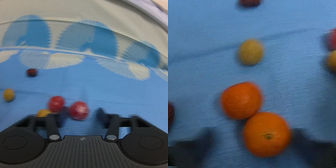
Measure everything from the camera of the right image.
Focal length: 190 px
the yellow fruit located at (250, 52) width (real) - 0.027 m
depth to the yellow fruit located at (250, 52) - 0.188 m
